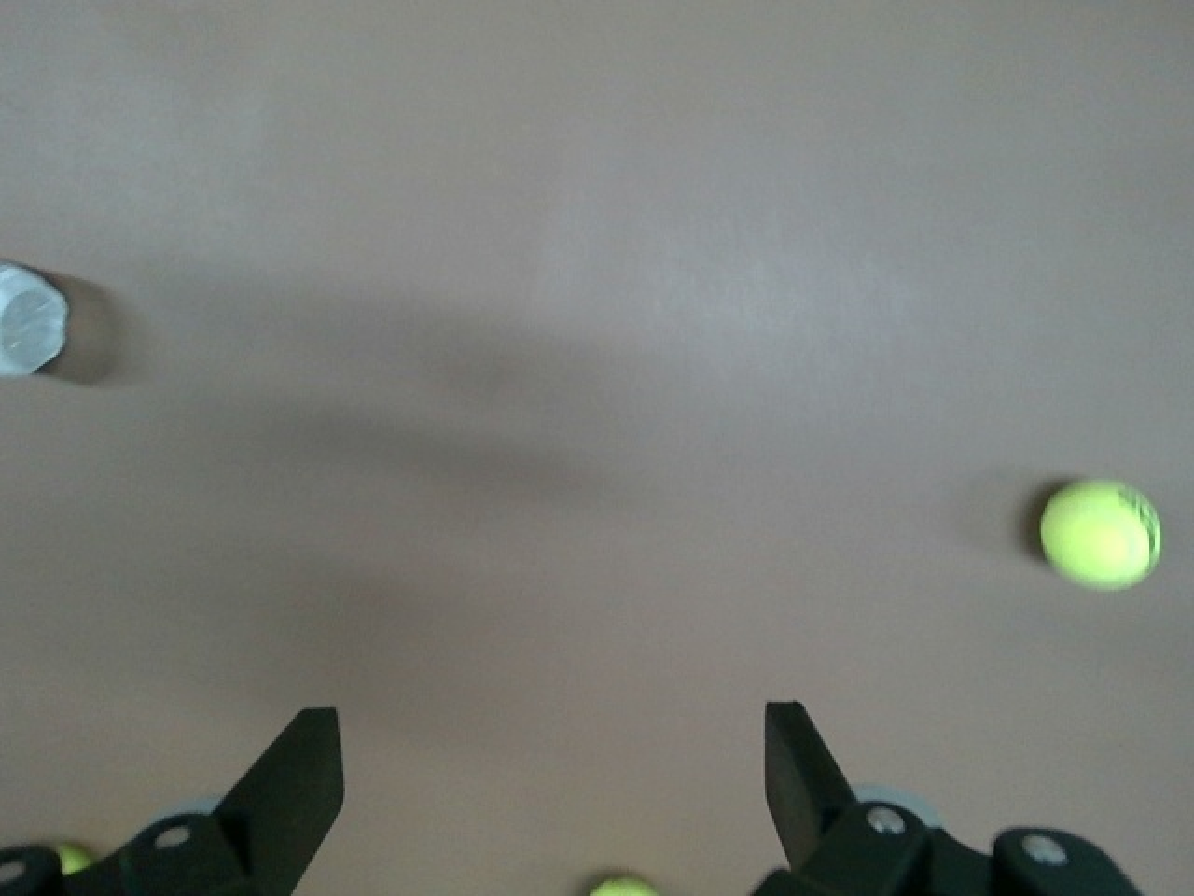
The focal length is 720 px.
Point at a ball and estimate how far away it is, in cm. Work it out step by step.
Pixel: (1101, 527)
Opposite edges: (1100, 480), (1100, 588)
Span in pixels = 588 - 480 = 108 px
True span ≈ 7.1 cm
Distance = focal length · true span / span in pixels = 720 · 7.1 / 108 = 47.3 cm
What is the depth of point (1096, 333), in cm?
48.0
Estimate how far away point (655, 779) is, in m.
0.562
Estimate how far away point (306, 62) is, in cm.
47.4
